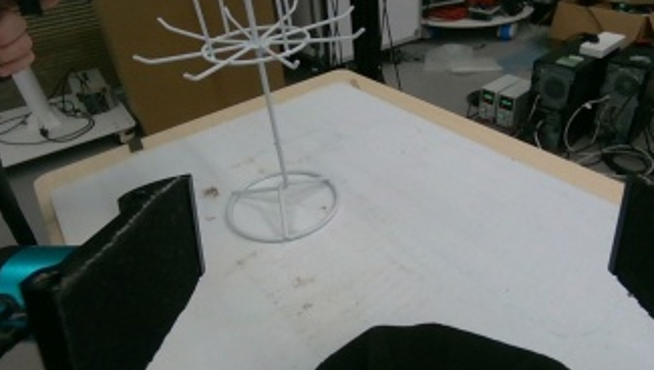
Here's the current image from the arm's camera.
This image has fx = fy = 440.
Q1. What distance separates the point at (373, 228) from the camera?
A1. around 48.4 cm

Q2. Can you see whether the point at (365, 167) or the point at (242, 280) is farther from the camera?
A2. the point at (365, 167)

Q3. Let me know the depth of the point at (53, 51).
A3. around 234.8 cm

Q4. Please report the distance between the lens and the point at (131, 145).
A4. around 72.2 cm

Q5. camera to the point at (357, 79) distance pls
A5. around 85.3 cm

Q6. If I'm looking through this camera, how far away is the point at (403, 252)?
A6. around 44.8 cm

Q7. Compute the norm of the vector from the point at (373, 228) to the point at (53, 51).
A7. around 248.8 cm

